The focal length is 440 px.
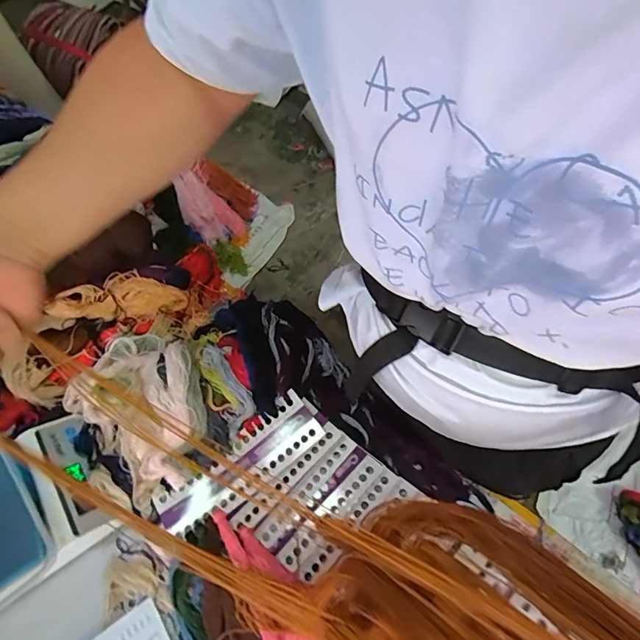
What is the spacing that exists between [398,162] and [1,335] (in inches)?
12.69

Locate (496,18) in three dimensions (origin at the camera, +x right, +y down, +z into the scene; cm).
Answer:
(6.6, -11.4, 16.6)

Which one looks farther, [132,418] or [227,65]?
[132,418]

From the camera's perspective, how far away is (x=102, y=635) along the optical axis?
560 mm

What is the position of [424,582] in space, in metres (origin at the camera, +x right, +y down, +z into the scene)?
(0.074, 0.186, 0.312)

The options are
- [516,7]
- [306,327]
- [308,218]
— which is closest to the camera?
[516,7]

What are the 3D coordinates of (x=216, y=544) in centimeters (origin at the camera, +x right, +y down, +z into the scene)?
(-13.0, 28.2, 55.4)

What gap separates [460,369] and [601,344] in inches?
3.80

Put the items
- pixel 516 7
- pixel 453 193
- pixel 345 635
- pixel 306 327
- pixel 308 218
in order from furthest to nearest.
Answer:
pixel 308 218, pixel 306 327, pixel 345 635, pixel 453 193, pixel 516 7

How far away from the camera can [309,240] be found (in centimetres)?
164.5

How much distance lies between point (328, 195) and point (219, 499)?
138.3cm

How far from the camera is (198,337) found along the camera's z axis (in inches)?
29.90

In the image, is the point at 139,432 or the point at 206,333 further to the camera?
the point at 206,333

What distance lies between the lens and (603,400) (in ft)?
1.096

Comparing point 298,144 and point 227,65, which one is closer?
point 227,65

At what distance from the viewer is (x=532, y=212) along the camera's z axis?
0.203m

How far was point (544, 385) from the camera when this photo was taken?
32.7cm

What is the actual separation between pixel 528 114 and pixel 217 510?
56.8 centimetres

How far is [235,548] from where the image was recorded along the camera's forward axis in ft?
1.769

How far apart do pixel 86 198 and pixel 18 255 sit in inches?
2.61

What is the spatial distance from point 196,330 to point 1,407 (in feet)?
1.036

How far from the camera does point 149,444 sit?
0.607 meters

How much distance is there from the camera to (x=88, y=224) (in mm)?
360
